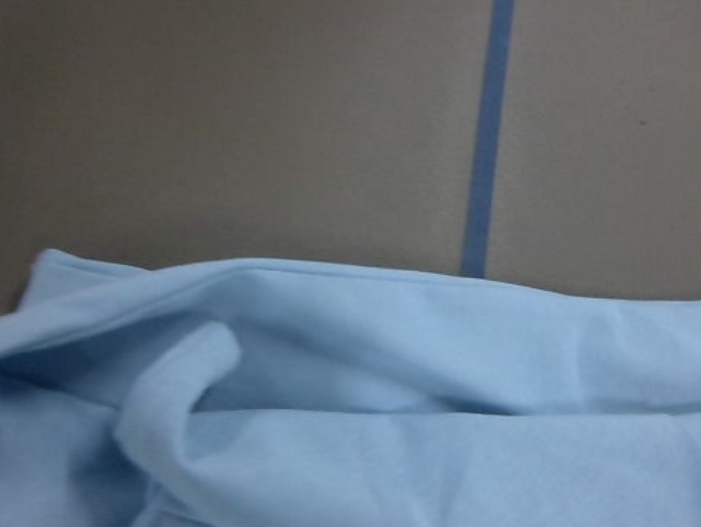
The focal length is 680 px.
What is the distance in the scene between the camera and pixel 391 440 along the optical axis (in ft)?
0.677

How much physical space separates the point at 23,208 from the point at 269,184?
79 millimetres

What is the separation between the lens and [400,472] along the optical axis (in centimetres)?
19.9

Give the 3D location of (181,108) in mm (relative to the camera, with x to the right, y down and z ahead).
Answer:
(-60, -55, 247)

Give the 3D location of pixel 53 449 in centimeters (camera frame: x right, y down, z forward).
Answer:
(-8.3, 5.2, 19.5)

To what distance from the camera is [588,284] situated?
0.874ft

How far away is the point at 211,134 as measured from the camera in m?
0.247

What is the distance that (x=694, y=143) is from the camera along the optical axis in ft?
1.001

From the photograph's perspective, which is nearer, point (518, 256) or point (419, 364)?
point (419, 364)

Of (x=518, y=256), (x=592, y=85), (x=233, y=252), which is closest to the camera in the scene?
(x=233, y=252)

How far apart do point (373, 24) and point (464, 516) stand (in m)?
0.193

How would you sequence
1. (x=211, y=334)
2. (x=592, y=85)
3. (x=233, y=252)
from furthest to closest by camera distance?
(x=592, y=85) > (x=233, y=252) > (x=211, y=334)

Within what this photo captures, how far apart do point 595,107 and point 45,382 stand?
0.243m

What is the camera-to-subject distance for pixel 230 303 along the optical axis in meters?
0.211

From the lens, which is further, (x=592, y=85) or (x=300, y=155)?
(x=592, y=85)

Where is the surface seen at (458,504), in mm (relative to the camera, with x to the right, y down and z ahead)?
(32, 72, 199)

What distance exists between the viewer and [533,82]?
292 millimetres

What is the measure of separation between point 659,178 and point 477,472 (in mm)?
166

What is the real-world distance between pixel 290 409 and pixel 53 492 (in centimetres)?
6.9

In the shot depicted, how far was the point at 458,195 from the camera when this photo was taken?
0.264 m

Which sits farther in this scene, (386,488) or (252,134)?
(252,134)

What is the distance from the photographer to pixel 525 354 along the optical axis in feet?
0.790

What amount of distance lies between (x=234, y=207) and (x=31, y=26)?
9.4cm
